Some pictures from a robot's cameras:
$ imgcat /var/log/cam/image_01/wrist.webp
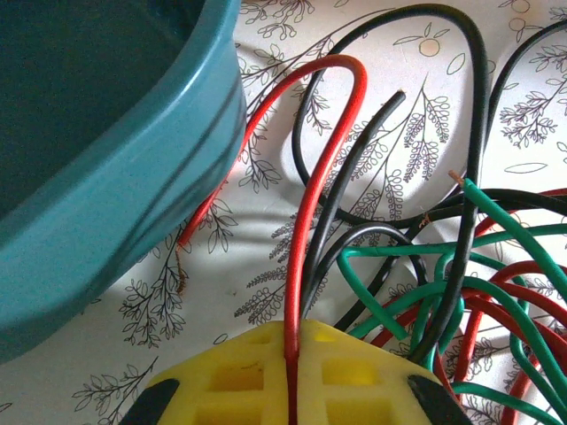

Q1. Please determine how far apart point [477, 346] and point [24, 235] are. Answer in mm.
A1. approximately 119 mm

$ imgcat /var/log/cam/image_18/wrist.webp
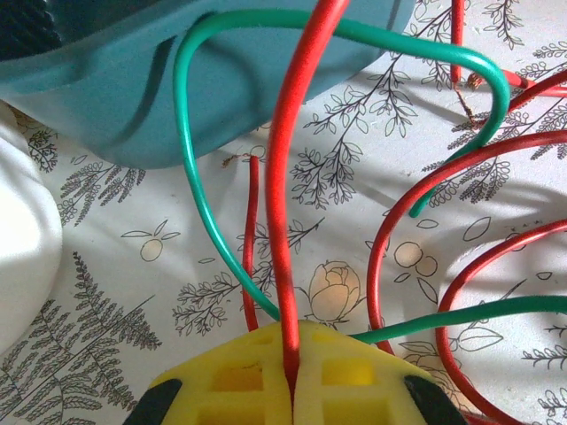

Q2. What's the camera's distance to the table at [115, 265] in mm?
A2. approximately 122 mm

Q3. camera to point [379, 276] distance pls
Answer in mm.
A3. approximately 107 mm

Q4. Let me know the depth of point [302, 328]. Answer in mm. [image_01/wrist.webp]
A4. approximately 84 mm

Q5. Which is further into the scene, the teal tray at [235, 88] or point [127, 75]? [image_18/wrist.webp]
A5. the teal tray at [235, 88]

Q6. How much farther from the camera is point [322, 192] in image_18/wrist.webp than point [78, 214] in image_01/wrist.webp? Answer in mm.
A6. 55 mm

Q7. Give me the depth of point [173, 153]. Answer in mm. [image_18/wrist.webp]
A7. approximately 111 mm

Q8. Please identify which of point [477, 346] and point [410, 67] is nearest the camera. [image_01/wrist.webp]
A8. point [477, 346]

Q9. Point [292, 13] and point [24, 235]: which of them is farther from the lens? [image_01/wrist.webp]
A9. point [292, 13]

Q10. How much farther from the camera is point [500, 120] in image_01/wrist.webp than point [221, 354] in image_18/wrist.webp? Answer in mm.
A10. 49 mm

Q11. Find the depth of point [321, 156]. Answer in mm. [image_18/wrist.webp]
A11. approximately 124 mm

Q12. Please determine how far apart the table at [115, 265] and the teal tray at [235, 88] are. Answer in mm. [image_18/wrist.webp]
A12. approximately 75 mm

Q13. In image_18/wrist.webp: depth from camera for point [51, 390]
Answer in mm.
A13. approximately 111 mm

